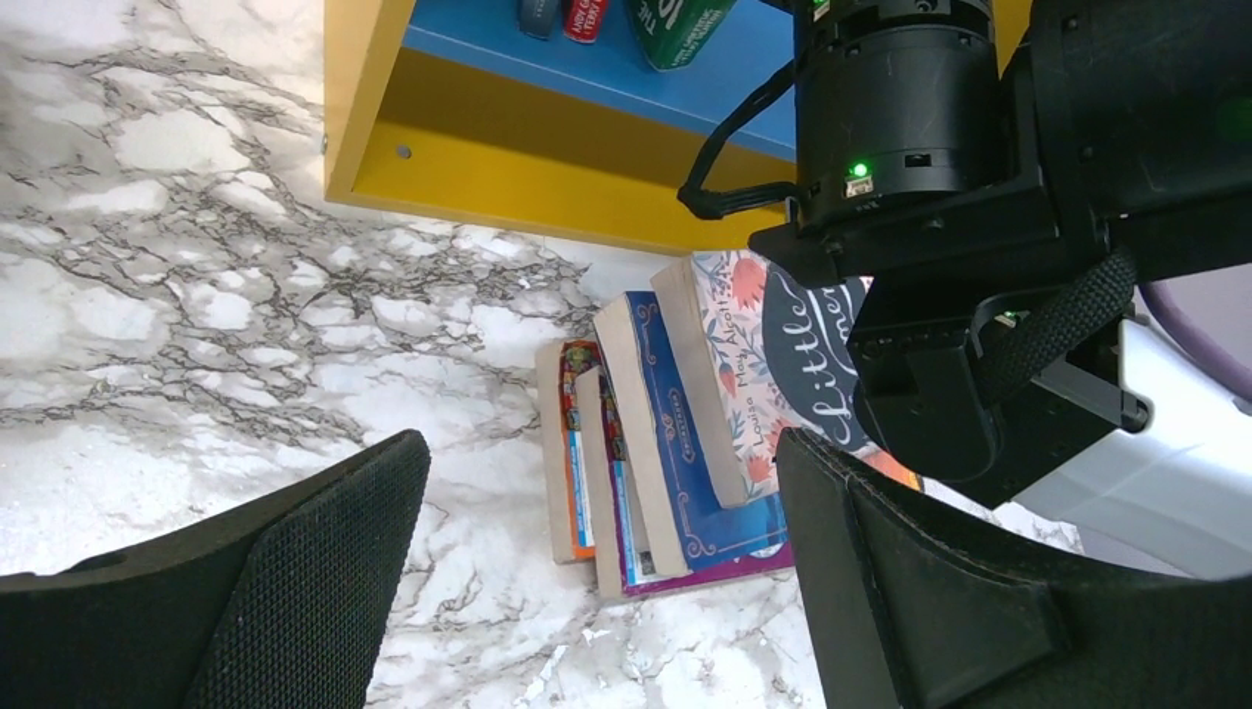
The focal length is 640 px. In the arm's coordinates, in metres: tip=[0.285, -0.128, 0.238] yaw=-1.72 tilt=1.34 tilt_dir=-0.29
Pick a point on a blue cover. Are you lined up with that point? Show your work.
Blue cover: pixel (733, 532)
Spot straight below the gripper: (383, 558)
Gap right in the image: about 0.151 m
Gap up in the image: about 0.012 m
Image right, in the arm's axes = (cos(yaw), sin(yaw)) = (cos(-1.72), sin(-1.72)) = (-0.149, -0.989)
Image up, in the arm's axes = (-sin(yaw), cos(yaw)) = (0.989, -0.149)
Move = gap right * image right + gap up * image up = 0.151 * (-0.149, -0.989) + 0.012 * (0.989, -0.149) = (-0.011, -0.151) m
Target = tip + move = (0.285, -0.128) + (-0.011, -0.151) = (0.274, -0.279) m
Distance to move = sqrt((-0.011)^2 + (-0.151)^2) = 0.151 m
Lined up (within 0.02 m)? 0.151 >= 0.02, so no
